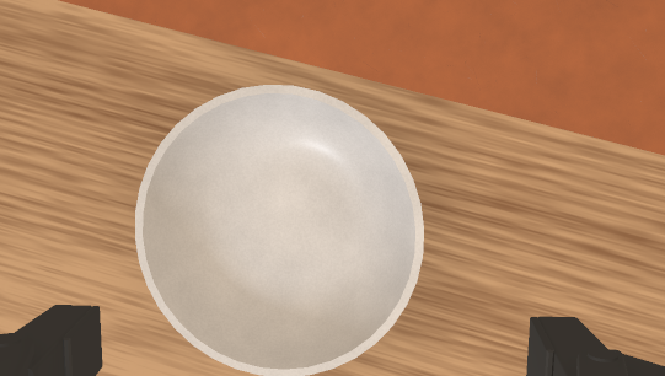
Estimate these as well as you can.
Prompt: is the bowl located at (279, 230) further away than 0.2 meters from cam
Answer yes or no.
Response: yes

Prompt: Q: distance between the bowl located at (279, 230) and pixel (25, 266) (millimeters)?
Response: 108 millimeters

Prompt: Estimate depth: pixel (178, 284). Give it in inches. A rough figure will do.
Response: 13 inches

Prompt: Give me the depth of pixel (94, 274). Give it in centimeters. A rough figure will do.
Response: 36 centimeters

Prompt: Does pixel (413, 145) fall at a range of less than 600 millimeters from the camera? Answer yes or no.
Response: yes

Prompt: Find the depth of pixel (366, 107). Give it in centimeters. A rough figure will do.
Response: 34 centimeters

